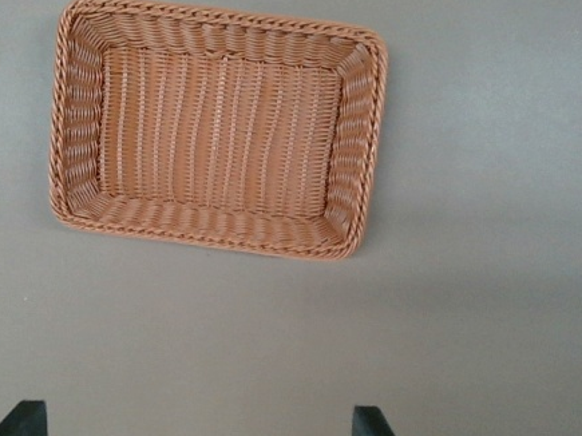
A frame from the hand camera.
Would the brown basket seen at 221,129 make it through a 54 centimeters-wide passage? yep
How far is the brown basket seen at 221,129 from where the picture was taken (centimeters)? 60.3 centimeters
